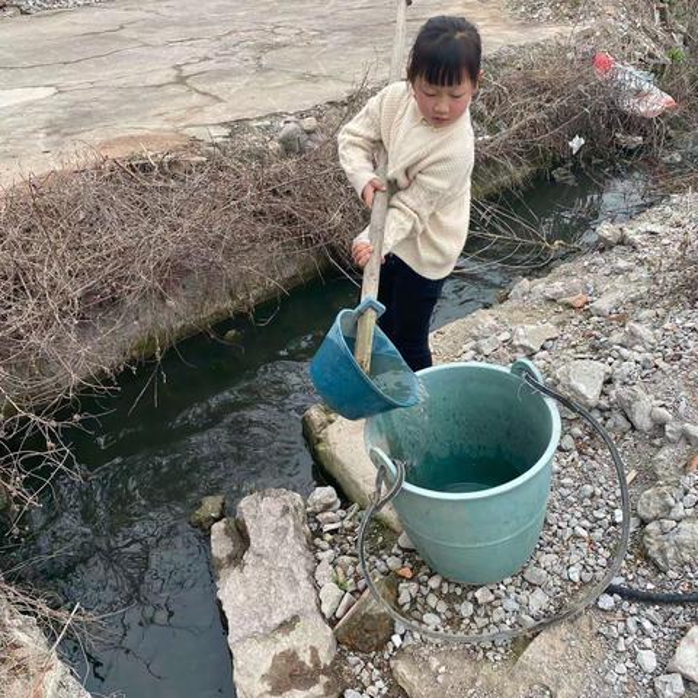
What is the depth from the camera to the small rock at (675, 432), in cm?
259.6
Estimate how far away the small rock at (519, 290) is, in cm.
409.0
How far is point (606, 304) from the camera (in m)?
3.529
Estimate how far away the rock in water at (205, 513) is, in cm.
299.0
